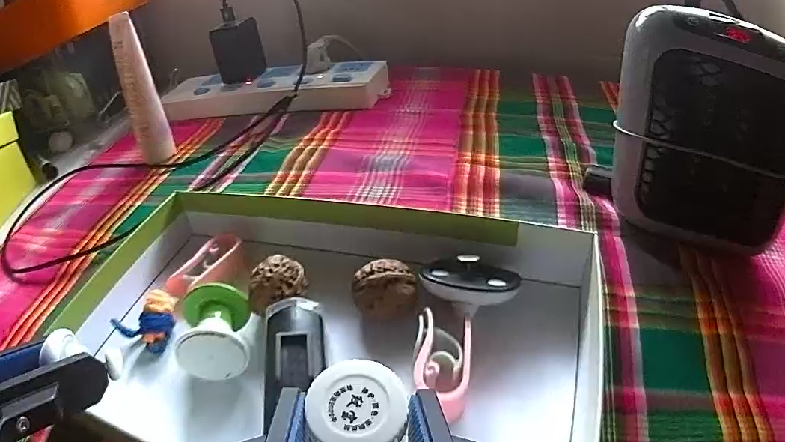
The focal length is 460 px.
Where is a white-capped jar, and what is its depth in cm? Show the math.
Position in the image: (357, 412)
Endpoints: (305, 408), (407, 421)
Size in pixels = √((407 − 305)² + (421 − 408)²) = 103 px
Physical size ≈ 2.6 cm
Depth = focal length × physical size / size in pixels = 460 × 2.6 / 103 = 11.6 cm
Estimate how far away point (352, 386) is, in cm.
11.6
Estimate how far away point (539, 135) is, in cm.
33.4
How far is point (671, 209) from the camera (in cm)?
20.6
